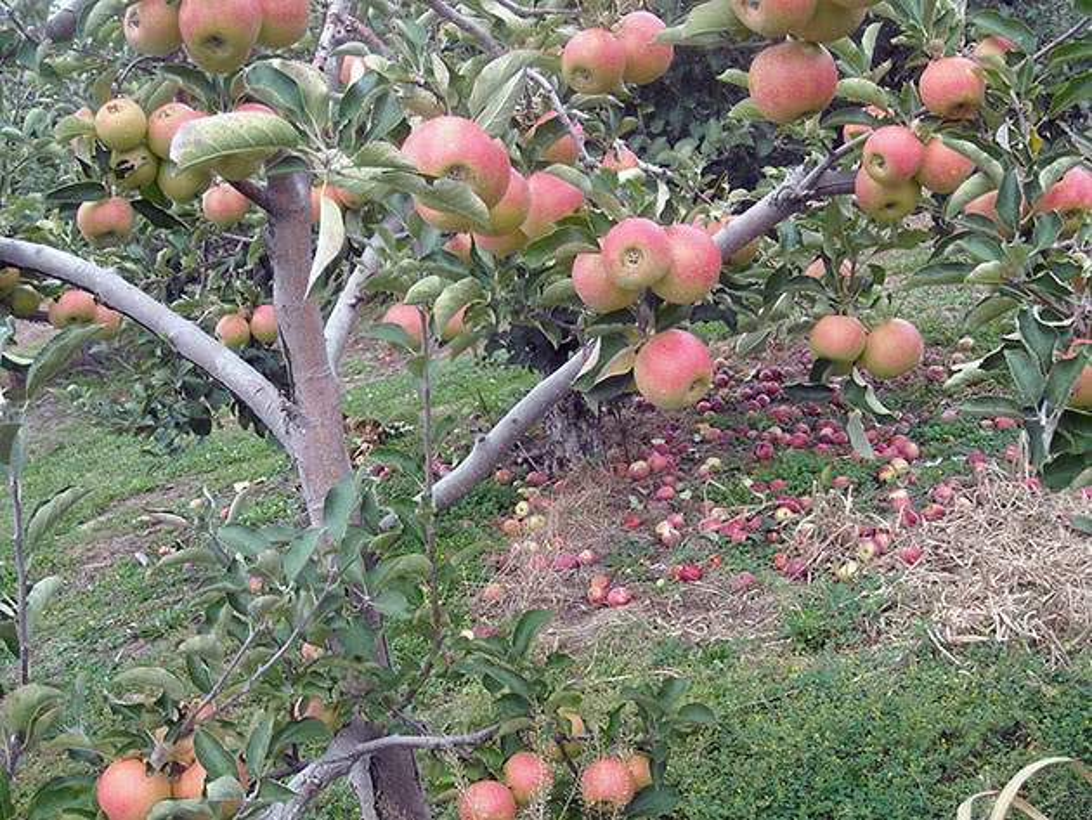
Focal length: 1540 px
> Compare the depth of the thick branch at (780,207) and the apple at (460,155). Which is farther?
thick branch
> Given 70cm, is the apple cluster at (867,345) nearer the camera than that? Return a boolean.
False
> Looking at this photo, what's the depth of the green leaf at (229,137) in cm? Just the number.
125
